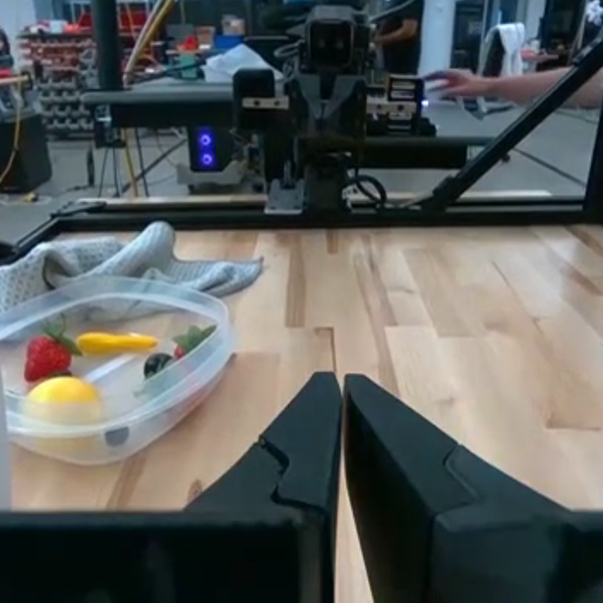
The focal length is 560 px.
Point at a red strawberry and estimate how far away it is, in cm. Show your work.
Location: (50, 348)
Edges: (26, 359), (74, 345)
Apparent size = sqrt((74 - 26)^2 + (359 - 345)^2) = 50 px
True size ≈ 3.8 cm
Distance from the camera = focal length * true size / apparent size = 560 * 3.8 / 50 = 42.6 cm
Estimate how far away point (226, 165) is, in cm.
432.0
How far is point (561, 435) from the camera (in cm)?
37.1
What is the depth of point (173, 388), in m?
0.362
